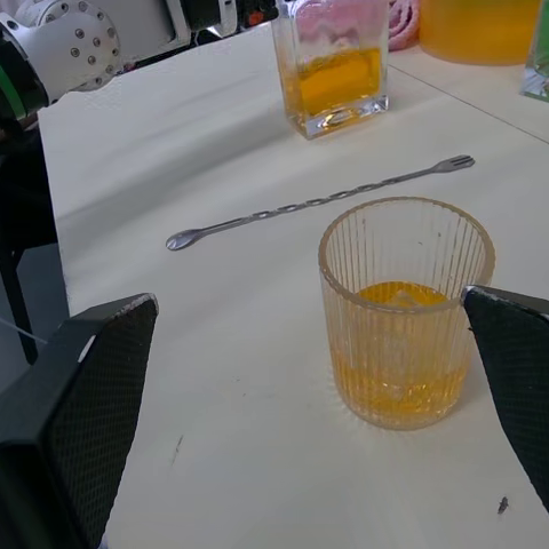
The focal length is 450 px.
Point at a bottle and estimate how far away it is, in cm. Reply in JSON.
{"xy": [329, 40], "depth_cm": 37.6}
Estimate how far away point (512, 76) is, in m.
0.449
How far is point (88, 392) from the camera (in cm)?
6.8
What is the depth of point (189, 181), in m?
0.405
